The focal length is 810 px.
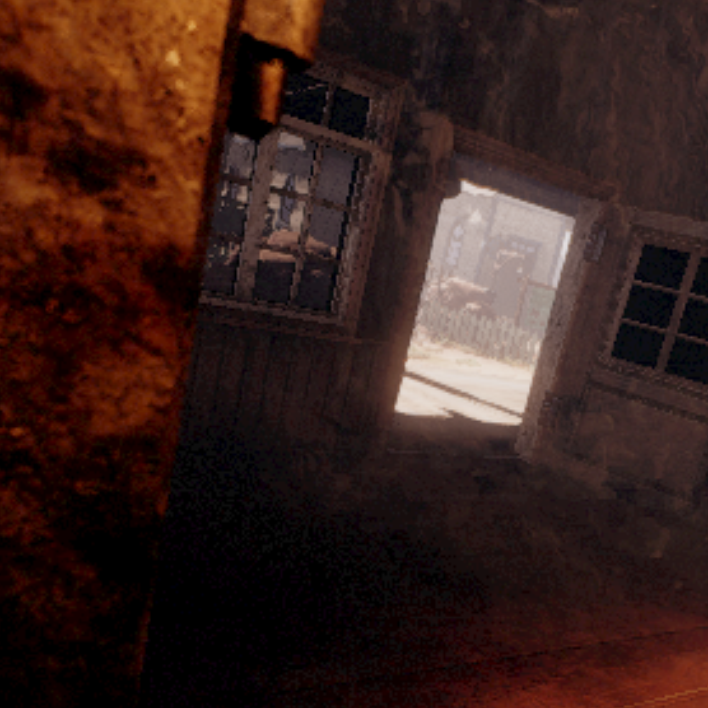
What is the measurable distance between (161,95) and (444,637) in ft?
10.4

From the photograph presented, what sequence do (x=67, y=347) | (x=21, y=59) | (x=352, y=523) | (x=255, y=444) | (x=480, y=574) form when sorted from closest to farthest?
(x=21, y=59) < (x=67, y=347) < (x=480, y=574) < (x=352, y=523) < (x=255, y=444)

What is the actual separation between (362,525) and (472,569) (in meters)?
0.68

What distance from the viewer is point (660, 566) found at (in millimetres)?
4753

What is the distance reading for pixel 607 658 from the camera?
335 centimetres

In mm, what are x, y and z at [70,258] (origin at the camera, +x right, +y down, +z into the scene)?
(-135, -42, 428)

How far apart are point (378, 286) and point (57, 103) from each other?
5.30 metres

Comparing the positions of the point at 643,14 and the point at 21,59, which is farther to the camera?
the point at 643,14

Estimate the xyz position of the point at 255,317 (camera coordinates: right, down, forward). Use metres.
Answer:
(-0.57, -0.19, 5.22)

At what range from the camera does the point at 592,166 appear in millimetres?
6381

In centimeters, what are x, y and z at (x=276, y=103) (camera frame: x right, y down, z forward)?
(-4, -14, 49)

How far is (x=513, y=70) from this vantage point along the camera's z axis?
19.1ft

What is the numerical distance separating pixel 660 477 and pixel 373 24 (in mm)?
3710

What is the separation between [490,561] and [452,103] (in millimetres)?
3075

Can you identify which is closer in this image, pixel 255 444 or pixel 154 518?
pixel 154 518

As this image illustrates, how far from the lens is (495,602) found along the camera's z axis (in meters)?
3.74

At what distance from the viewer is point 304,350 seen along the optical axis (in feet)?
18.0

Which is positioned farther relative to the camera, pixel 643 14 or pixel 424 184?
pixel 643 14

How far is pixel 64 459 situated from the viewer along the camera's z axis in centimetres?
45

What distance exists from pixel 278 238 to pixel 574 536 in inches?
614

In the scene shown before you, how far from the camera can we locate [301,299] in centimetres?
1846

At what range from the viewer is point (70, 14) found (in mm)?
409

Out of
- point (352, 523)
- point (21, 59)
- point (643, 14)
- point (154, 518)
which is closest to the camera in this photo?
point (21, 59)
